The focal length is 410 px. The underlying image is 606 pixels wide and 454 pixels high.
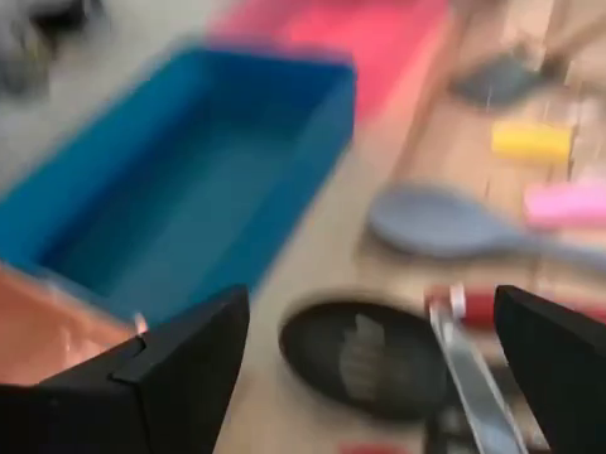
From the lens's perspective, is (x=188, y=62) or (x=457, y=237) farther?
(x=188, y=62)

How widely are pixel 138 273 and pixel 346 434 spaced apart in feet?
0.573

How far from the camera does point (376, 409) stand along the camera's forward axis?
0.639 ft

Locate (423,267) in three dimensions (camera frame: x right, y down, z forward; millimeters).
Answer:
(71, 24, 234)

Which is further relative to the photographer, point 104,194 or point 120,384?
point 104,194

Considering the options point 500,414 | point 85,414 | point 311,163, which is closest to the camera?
point 85,414

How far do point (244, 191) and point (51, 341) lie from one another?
15.7 centimetres

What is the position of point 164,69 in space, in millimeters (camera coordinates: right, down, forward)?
(-121, -139, 371)

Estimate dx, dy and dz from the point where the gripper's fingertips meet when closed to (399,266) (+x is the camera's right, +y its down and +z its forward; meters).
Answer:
(0.039, 0.004, 0.131)

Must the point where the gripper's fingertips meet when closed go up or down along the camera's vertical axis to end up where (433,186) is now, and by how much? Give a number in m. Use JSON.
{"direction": "up", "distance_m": 0.047}

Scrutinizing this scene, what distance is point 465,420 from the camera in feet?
0.616

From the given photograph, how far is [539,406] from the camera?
83 millimetres

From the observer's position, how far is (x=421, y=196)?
25.6 centimetres

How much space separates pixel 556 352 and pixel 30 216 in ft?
1.122

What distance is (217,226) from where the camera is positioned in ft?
0.961

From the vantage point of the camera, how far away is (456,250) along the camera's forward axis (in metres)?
0.233

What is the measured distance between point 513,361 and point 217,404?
69 mm

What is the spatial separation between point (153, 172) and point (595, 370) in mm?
328

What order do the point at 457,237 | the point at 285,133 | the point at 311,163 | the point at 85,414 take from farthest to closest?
1. the point at 285,133
2. the point at 311,163
3. the point at 457,237
4. the point at 85,414

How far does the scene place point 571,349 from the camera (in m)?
0.073

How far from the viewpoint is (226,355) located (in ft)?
0.301

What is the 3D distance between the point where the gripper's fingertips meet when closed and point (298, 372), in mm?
111

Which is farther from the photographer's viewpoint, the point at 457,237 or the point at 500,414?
the point at 457,237

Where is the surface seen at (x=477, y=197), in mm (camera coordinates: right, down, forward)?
(111, -19, 251)

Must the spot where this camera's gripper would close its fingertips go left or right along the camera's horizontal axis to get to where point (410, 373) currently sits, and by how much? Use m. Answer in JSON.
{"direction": "right", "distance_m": 0.034}

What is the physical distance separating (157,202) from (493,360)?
252mm

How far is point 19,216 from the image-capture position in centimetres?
30.5
